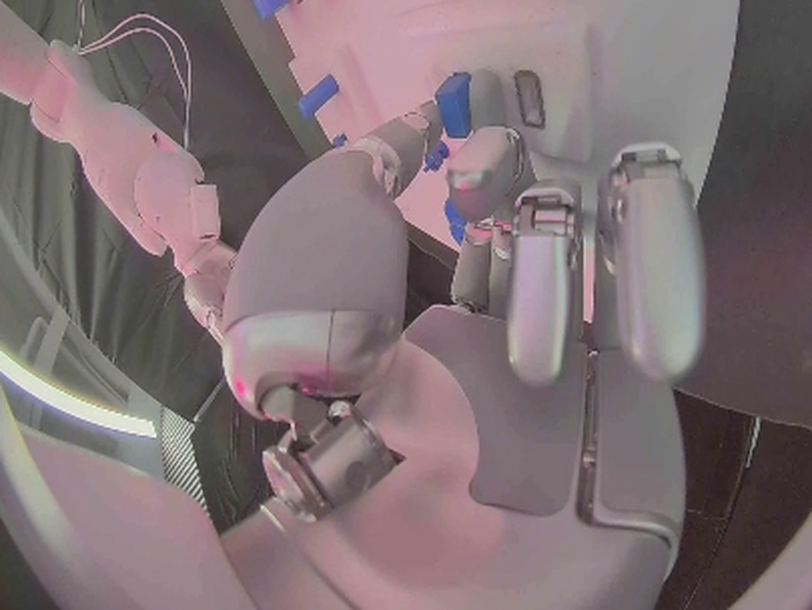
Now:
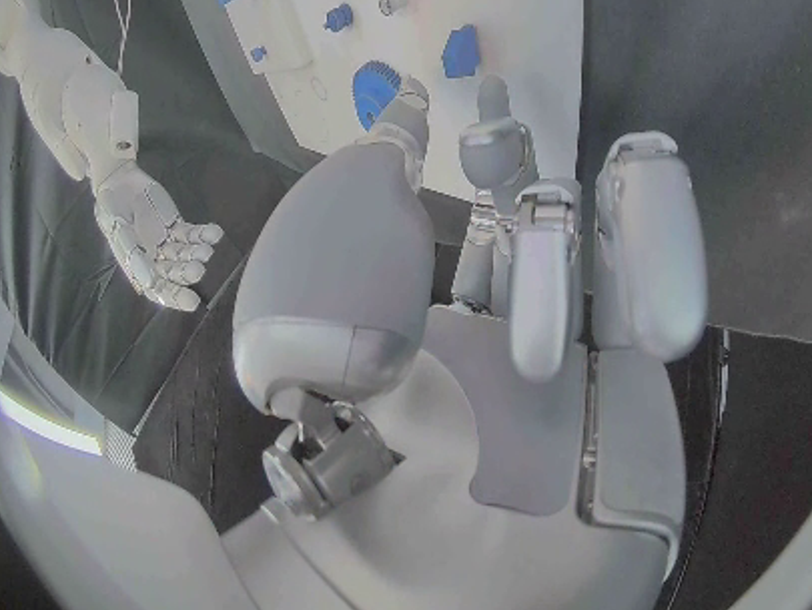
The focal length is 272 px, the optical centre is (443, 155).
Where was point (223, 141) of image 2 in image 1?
[285, 157]
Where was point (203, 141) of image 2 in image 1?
[266, 158]
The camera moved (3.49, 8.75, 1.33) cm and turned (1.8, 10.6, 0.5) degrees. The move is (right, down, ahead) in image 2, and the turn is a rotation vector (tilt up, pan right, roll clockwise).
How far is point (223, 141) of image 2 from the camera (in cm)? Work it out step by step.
In image 1: (285, 157)
Lens distortion: too large to triangulate
Depth by eye ≈ 88.7 cm
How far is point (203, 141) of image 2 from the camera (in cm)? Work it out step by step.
In image 1: (266, 158)
Lens distortion: too large to triangulate
Depth by eye ≈ 80.3 cm
